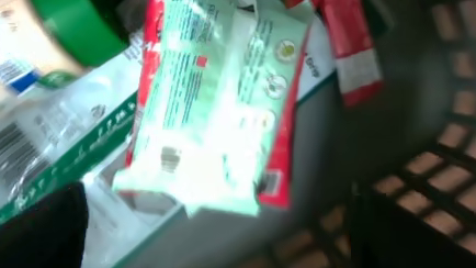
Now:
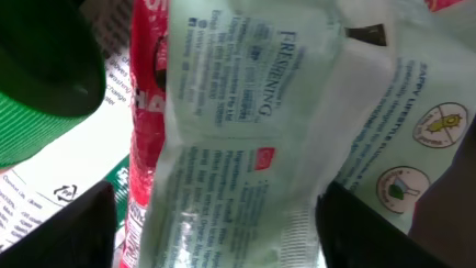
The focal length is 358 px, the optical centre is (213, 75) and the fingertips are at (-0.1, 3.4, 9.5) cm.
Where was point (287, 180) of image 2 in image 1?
[213, 71]
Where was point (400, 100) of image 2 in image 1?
[263, 37]
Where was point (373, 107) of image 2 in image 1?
[250, 38]
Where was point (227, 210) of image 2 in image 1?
[183, 81]
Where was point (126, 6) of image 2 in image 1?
[141, 7]
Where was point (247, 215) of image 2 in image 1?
[192, 85]
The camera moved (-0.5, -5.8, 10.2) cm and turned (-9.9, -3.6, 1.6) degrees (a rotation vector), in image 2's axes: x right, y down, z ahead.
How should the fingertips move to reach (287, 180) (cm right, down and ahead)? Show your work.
Match in image 1: (213, 71)
Lens distortion: small
With the camera's turn undone = (213, 71) rotated by (9.9, 3.6, -1.6) degrees = (235, 8)
Parallax in y = 8 - 180 = -172 px
Pixels from centre = 8 - 75 = -67 px
Depth = (focal length × move down - pixels from centre × move ahead) / parallax = (358 × (-5.8) - (-67) × 10.2) / (-172) = (-2076.4 - (-683.4)) / (-172) = -1393 / (-172) = 8.1 cm
Right of the camera = (x - centre x) × depth / focal length = (287 - 213) × 8.1 / 358 = 1.7 cm
Down from the camera = (y - centre y) × depth / focal length = (180 - 75) × 8.1 / 358 = 2.4 cm
Offset = (right, down, depth) - fingertips = (1.7, 2.4, 8.1) - (-0.1, 3.4, 9.5) = (1.8, -1.0, -1.4) cm
Is that point where the fingertips would close? maybe
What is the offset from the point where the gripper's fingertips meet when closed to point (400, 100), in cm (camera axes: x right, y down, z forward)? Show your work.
Match in image 1: (263, 37)
Lens distortion: small
With the camera's turn undone = (263, 37) rotated by (9.9, 3.6, -1.6) degrees = (286, -30)
Parallax in y = -30 - 100 = -130 px
Pixels from centre = -30 - 75 = -105 px
Depth = (focal length × move down - pixels from centre × move ahead) / parallax = (358 × (-5.8) - (-105) × 10.2) / (-130) = (-2076.4 - (-1071)) / (-130) = -1005.4 / (-130) = 7.7 cm
Right of the camera = (x - centre x) × depth / focal length = (400 - 213) × 7.7 / 358 = 4.0 cm
Down from the camera = (y - centre y) × depth / focal length = (100 - 75) × 7.7 / 358 = 0.5 cm
Offset = (right, down, depth) - fingertips = (4.0, 0.5, 7.7) - (-0.1, 3.4, 9.5) = (4.1, -2.9, -1.8) cm
Is that point where the fingertips would close? no
